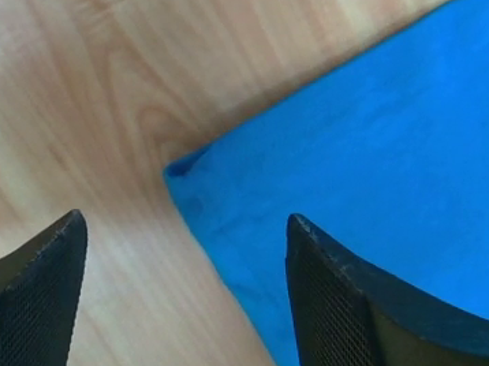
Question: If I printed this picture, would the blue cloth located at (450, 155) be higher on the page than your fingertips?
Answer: yep

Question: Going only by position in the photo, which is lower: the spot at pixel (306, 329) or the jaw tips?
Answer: the spot at pixel (306, 329)

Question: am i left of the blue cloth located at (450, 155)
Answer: yep

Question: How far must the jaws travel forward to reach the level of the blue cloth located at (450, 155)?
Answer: 0.045 m

